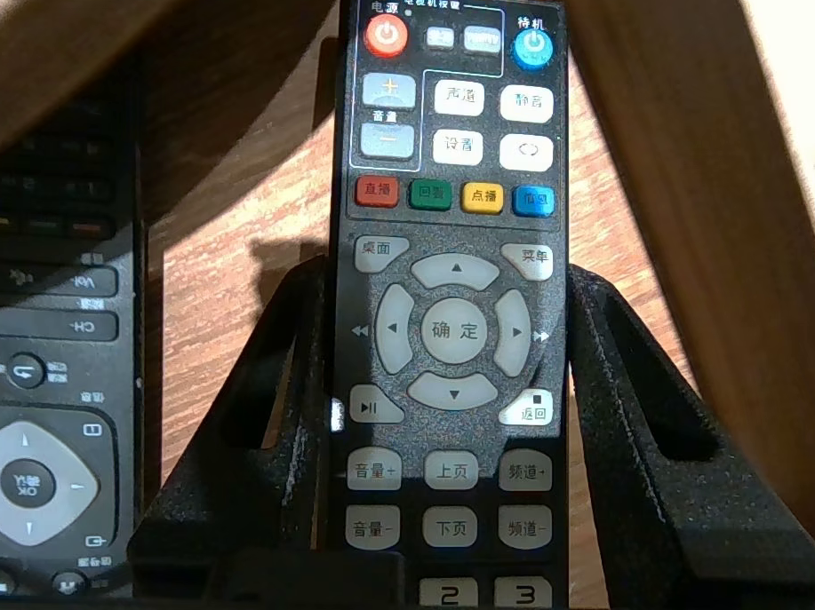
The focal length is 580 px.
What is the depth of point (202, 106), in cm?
14.7
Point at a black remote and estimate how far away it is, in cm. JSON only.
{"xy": [449, 488], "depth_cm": 8.7}
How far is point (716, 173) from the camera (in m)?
0.109
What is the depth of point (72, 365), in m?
0.136
